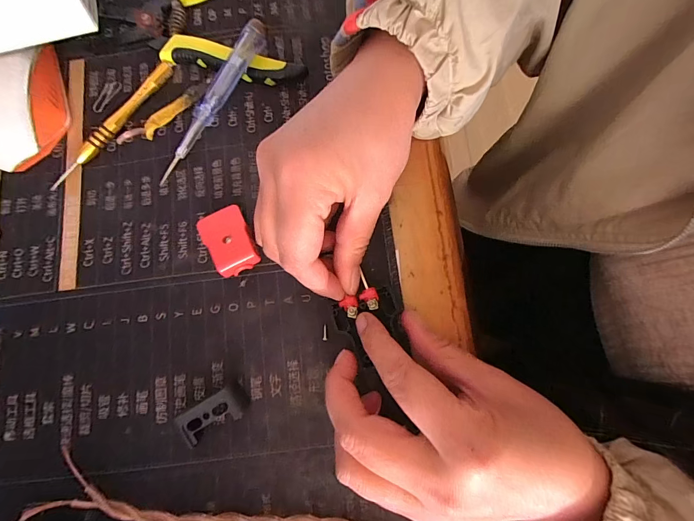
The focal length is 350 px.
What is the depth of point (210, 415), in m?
0.197
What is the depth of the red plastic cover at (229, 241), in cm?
22.4
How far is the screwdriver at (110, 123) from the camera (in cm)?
24.5
